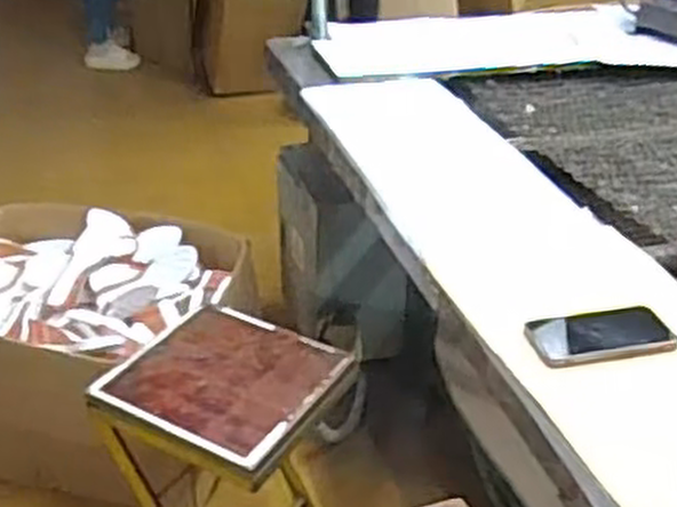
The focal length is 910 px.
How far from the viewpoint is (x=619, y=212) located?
1.336m

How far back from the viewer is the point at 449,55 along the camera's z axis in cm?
193.5

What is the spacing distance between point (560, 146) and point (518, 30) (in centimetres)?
53.5

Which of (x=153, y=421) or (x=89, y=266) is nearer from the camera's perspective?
(x=153, y=421)

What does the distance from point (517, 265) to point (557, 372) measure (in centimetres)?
23.2

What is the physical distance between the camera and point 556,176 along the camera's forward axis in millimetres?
1483

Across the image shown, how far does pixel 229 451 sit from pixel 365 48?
3.214 feet

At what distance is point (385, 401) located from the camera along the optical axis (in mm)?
2000

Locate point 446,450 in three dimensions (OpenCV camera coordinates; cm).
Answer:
(23.4, 42.6, 197.0)

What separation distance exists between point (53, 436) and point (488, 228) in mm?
1064

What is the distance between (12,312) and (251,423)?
743 mm

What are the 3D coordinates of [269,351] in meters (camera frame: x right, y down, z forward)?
(-0.110, 0.155, 1.446)

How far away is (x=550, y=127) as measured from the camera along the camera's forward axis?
168.3 cm

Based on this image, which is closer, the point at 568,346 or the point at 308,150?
the point at 568,346

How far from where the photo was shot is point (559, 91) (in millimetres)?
1841

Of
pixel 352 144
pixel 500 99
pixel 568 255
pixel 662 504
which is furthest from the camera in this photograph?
pixel 500 99

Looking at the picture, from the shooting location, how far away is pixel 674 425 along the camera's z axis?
916mm

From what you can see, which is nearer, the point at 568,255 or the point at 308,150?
the point at 568,255

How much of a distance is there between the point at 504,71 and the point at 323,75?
389 mm

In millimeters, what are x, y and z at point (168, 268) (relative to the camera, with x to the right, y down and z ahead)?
(-360, 33, 1937)

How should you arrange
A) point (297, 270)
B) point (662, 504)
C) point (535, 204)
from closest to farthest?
point (662, 504) → point (535, 204) → point (297, 270)

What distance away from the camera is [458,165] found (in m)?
1.487

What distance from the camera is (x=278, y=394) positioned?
1.370 meters
